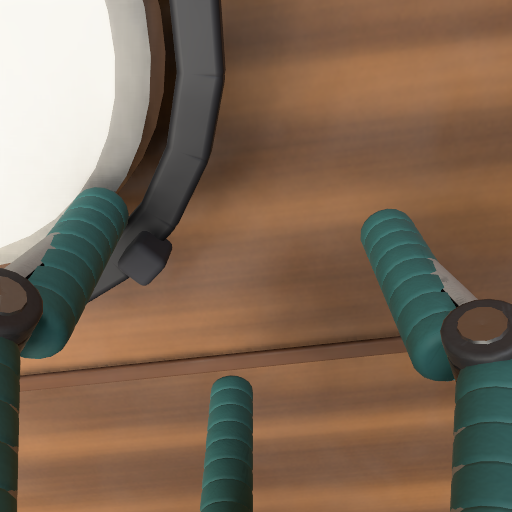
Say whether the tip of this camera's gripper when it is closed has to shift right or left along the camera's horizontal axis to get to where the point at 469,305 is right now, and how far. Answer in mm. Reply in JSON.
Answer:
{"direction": "right", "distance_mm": 42}

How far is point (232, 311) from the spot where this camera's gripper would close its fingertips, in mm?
71

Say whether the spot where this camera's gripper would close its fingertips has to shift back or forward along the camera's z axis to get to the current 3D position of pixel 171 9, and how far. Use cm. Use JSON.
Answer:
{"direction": "back", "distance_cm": 2.4}

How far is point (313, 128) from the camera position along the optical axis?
167mm

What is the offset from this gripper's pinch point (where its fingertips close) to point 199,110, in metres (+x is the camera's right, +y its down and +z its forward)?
(-0.009, -0.048, -0.016)

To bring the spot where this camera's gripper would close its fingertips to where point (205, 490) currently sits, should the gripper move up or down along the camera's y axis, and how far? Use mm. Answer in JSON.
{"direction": "down", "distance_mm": 49}

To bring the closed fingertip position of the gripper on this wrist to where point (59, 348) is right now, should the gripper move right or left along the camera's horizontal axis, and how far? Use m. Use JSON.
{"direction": "left", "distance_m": 0.031}

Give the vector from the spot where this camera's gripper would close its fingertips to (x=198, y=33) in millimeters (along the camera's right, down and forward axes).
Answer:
(-9, -63, -23)

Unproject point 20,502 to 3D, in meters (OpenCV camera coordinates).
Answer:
(-0.123, 0.129, 0.250)

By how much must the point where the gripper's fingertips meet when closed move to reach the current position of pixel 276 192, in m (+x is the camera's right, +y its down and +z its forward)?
(0.012, -0.036, 0.048)

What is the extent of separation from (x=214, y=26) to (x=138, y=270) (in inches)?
2.39

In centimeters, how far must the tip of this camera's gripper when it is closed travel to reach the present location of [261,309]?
7.1

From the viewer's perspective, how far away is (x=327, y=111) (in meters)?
0.17

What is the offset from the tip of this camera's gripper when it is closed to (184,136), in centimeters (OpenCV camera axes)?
(-1.3, -4.2, -1.3)

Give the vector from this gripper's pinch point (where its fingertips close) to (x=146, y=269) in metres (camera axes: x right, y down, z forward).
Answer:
(-0.024, -0.009, -0.008)

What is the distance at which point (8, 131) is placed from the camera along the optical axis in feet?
0.38

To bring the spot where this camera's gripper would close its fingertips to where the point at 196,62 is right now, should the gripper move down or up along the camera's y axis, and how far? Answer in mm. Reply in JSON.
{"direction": "up", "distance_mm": 57}

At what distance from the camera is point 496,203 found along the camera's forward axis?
0.587 ft
